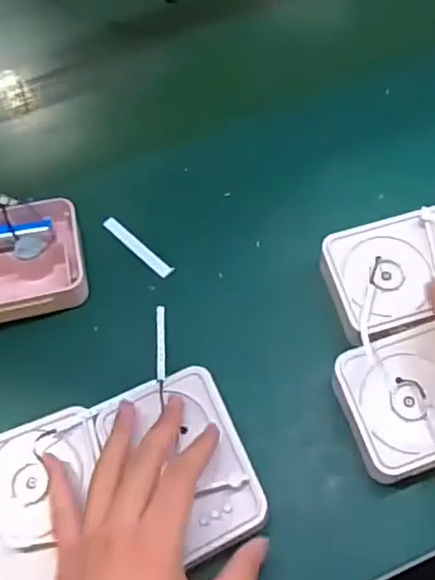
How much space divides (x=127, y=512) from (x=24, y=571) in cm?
10.7

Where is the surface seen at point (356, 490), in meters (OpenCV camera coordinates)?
(0.110, 0.155, 0.493)

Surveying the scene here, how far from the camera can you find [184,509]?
1.345ft

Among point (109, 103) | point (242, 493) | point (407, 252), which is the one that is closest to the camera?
point (242, 493)

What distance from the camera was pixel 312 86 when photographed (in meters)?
0.893

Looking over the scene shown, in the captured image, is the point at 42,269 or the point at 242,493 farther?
the point at 42,269

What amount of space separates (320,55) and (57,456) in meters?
0.683

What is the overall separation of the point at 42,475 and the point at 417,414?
0.285 metres

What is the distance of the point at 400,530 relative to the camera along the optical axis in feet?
1.562

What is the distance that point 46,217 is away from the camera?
1.906 ft

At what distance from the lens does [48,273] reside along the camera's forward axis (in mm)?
584

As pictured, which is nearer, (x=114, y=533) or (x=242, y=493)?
(x=114, y=533)

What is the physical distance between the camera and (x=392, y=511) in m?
0.484

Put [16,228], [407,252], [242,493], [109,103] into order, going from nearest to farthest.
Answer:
[242,493] → [407,252] → [16,228] → [109,103]

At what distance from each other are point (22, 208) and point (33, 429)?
0.205 metres

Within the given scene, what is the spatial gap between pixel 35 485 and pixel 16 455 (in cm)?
2.9

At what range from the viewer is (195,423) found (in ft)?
1.587

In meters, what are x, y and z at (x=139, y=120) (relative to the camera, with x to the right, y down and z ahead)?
(-0.112, -0.245, 0.855)

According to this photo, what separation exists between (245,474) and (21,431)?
17.7 cm

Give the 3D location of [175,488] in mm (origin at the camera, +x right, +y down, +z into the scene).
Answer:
(-27, 127, 418)

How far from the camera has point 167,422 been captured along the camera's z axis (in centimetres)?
46.7

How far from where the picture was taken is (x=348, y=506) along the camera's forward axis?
0.488 metres

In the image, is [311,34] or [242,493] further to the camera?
[311,34]
